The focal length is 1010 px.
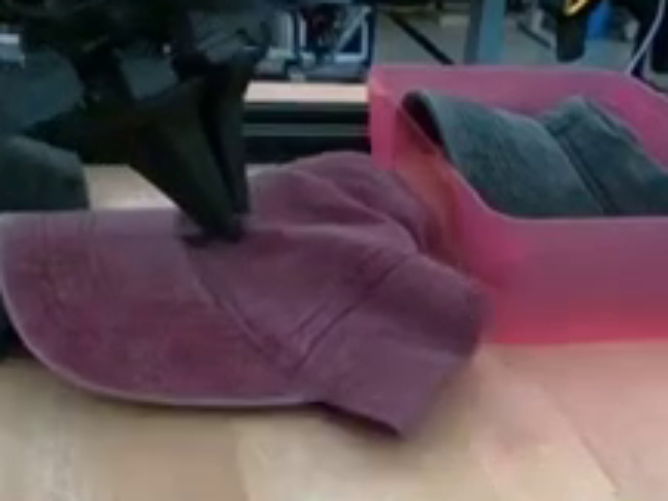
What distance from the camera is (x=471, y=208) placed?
458 millimetres

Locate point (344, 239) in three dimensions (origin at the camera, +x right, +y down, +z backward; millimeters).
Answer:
(5, -4, -426)

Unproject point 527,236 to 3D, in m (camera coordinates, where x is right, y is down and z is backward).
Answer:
(0.086, -0.006, -0.444)

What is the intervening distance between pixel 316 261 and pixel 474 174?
0.116 meters

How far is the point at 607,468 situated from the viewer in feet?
1.274

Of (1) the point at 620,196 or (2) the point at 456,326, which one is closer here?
(2) the point at 456,326

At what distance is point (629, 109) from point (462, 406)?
330 millimetres

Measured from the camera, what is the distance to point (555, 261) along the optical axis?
45.2cm

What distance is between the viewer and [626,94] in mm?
677

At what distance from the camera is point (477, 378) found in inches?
17.42

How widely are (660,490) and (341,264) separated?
0.157 metres

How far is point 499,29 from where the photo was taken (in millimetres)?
2560

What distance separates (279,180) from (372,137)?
0.181m

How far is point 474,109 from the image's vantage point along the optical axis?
52.9 centimetres

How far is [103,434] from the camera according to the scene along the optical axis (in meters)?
0.385

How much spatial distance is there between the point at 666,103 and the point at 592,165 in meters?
0.148

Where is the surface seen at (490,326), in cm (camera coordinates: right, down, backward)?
(7.4, 3.6, -46.8)

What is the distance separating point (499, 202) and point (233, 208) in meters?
0.144

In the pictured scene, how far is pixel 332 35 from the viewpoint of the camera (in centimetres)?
226.0
